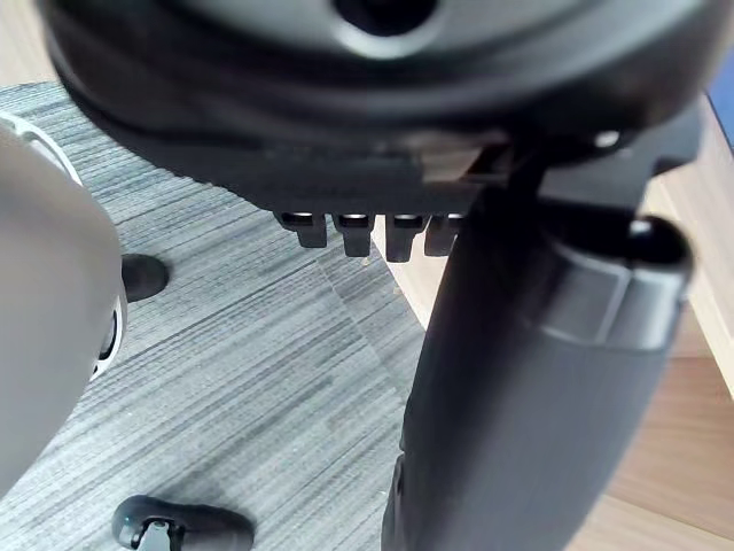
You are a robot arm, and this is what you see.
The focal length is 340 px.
(1) What's the camera-distance offset of the spot at pixel (139, 209) beyond the spot at pixel (450, 357)? Use a full sentence.
Solution: Behind the spot at pixel (450, 357), at a greater camera distance, sits the spot at pixel (139, 209), by 46 centimetres.
(2) What's the camera-distance offset of the spot at pixel (72, 475) beyond the palm near (379, 103)? Use a full sentence.
Solution: Behind the palm near (379, 103), at a greater camera distance, sits the spot at pixel (72, 475), by 42 centimetres.
(3) What's the camera-distance offset of the spot at pixel (354, 330) beyond the spot at pixel (306, 230)? Use a full sentence.
Solution: Behind the spot at pixel (306, 230), at a greater camera distance, sits the spot at pixel (354, 330), by 50 centimetres.
(4) What's the camera-distance offset of the spot at pixel (78, 465) beyond the spot at pixel (516, 445)? Use a full sentence.
Solution: Behind the spot at pixel (516, 445), at a greater camera distance, sits the spot at pixel (78, 465), by 41 centimetres.
(5) How far is the spot at pixel (78, 465) located from the palm near (379, 103)? Use a full sentence.
Solution: The estimated distance from the palm near (379, 103) to the spot at pixel (78, 465) is 64 centimetres.
